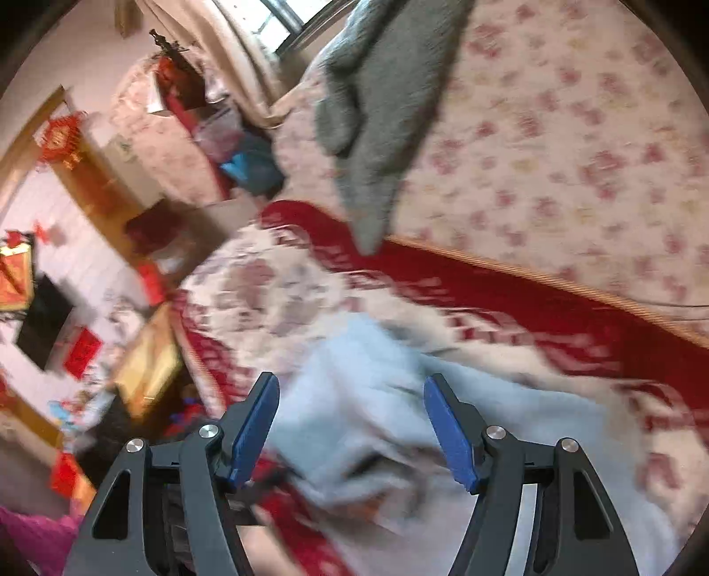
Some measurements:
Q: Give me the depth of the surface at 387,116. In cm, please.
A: Its depth is about 37.3 centimeters.
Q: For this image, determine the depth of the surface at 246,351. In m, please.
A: Its depth is about 0.562 meters.
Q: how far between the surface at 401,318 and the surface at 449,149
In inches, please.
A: They're about 11.1 inches apart.
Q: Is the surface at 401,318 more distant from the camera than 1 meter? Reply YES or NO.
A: NO.
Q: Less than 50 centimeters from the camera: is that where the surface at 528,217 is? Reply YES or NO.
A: YES.
